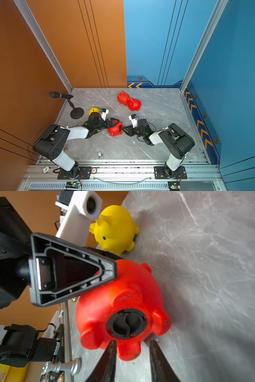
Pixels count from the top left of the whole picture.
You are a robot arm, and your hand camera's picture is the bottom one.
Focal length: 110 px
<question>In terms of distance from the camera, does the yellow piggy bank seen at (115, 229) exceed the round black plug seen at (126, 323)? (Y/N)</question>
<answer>Y.</answer>
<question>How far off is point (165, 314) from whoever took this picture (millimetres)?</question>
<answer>Estimated at 110mm.</answer>
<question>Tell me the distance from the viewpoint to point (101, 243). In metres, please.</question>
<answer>0.268m or so.</answer>
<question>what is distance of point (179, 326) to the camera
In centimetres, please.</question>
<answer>Looks like 13.2cm.</answer>
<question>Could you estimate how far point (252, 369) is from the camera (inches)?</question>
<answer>I'd say 3.2in.</answer>
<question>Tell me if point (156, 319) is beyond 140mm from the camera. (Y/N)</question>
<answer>N.</answer>
